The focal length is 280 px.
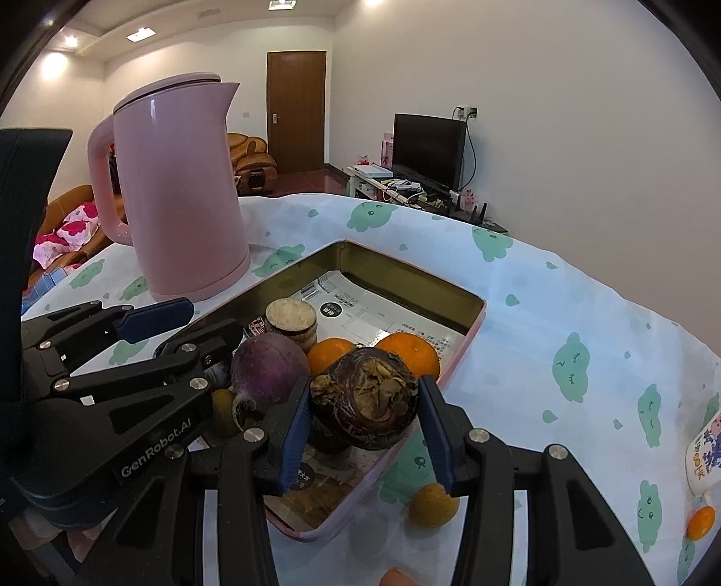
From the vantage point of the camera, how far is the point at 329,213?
307 mm

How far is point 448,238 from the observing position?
0.865 ft

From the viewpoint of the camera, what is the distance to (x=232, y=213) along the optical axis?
26.0 cm

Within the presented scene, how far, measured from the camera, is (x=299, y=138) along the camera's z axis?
11.546 ft

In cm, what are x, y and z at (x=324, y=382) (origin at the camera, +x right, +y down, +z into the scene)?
(-1.5, 2.8, 10.5)

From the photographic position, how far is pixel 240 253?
0.29 metres

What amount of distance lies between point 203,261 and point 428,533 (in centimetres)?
29.1

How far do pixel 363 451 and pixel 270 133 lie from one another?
14.297 ft

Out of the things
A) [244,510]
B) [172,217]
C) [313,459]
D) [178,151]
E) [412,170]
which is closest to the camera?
[244,510]

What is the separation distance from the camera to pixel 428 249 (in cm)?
26.7

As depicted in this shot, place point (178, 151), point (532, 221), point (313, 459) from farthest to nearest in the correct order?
1. point (532, 221)
2. point (178, 151)
3. point (313, 459)

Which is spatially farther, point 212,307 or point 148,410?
point 212,307

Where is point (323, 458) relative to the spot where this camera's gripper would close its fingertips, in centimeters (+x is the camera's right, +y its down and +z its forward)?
(-2.5, 5.2, 1.8)

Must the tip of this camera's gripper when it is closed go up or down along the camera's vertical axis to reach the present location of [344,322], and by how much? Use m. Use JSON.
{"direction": "up", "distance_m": 0.026}

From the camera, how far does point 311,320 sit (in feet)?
0.63

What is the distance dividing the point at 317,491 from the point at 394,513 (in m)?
0.04

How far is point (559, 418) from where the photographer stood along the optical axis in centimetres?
16.6

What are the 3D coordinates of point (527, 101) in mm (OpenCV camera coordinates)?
(825, -1058, 915)

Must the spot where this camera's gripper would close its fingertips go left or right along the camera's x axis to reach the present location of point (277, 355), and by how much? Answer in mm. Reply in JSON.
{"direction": "left", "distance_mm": 49}

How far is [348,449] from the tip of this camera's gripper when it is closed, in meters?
0.05

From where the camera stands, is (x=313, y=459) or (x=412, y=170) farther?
(x=412, y=170)

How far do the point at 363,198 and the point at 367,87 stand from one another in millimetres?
1432

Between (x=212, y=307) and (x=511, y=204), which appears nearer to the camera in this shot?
(x=212, y=307)

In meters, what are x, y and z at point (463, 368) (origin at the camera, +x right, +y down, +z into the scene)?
(0.079, 0.046, 0.208)

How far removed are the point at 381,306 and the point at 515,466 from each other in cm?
20.1

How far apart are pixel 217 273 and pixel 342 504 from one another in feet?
0.82

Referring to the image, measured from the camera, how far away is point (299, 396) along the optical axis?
3.89 inches
